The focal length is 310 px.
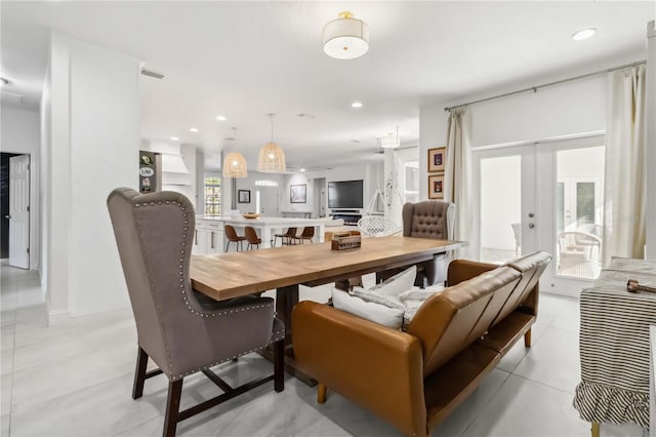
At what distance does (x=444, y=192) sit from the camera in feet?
14.9

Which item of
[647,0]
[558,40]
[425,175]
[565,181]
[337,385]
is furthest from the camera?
[425,175]

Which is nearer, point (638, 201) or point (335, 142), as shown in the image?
point (638, 201)

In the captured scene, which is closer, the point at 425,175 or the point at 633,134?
the point at 633,134

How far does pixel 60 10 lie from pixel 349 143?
5675 millimetres

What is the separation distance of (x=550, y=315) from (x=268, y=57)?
12.6 feet

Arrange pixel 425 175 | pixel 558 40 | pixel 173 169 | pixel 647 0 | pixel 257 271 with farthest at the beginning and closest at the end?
1. pixel 173 169
2. pixel 425 175
3. pixel 558 40
4. pixel 647 0
5. pixel 257 271

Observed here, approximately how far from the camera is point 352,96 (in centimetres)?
437

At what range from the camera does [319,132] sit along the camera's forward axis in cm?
646

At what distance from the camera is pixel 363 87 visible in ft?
13.2

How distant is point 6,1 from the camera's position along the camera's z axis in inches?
92.5

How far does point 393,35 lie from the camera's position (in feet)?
9.12

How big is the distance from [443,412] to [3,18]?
413 centimetres

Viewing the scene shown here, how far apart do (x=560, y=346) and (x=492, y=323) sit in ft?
3.87

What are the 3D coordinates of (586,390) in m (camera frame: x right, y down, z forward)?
(0.98, 0.65, 1.20)

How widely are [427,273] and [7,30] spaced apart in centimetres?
439

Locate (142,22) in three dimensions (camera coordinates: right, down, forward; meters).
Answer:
(-1.52, -1.61, 2.58)

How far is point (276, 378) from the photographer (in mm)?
1810

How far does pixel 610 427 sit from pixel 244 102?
15.7ft

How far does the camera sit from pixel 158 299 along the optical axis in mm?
1310

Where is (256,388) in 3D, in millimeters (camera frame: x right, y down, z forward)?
(-420, 1000, 1853)

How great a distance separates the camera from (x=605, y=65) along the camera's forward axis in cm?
326

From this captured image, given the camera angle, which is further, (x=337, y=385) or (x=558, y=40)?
(x=558, y=40)
